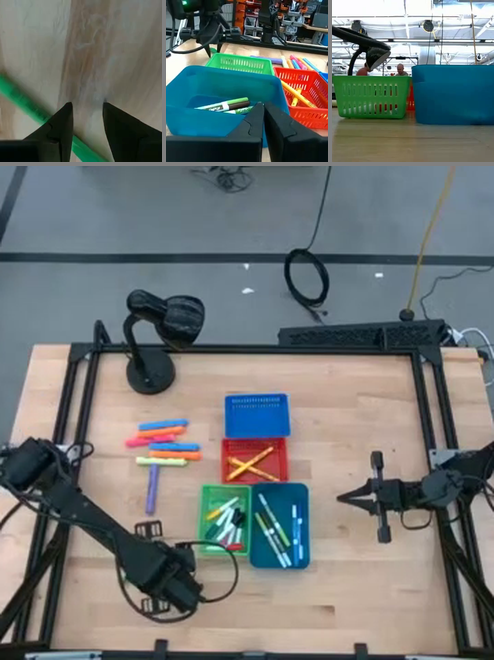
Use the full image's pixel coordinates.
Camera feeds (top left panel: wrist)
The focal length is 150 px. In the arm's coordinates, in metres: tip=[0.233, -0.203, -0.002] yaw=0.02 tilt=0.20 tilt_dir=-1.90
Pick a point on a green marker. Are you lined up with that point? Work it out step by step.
Green marker: pixel (17, 96)
Where the gripper would land: (86, 104)
Error right in the image ≈ -0.051 m
Error up in the image ≈ 0.009 m
Image right, in the arm's axes = (cos(yaw), sin(yaw)) = (cos(0.02), sin(0.02)) = (1.000, 0.020)
Image up, in the arm's axes = (-sin(yaw), cos(yaw)) = (-0.020, 1.000)
Move = error right * image right + error up * image up = -0.051 * (1.000, 0.020) + 0.009 * (-0.020, 1.000) = (-0.051, 0.008) m
New position = tip + move = (0.233, -0.203) + (-0.051, 0.008) = (0.182, -0.195) m
Length of the move = sqrt((-0.051)^2 + 0.008^2) = 0.052 m
Lined up (within 0.02 m)? 0.052 >= 0.02, so no
